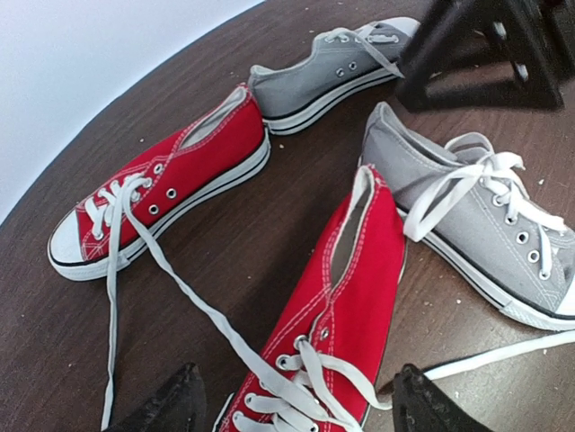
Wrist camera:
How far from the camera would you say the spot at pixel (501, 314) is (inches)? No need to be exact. ~8 inches
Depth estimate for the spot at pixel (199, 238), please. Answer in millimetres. ~260 millimetres
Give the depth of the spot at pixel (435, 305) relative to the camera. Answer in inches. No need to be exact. ~8 inches
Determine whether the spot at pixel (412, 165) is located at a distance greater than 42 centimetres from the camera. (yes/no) no
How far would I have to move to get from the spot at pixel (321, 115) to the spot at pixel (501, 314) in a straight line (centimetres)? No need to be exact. ~25 centimetres
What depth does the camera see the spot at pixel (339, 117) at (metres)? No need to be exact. ~0.30 metres
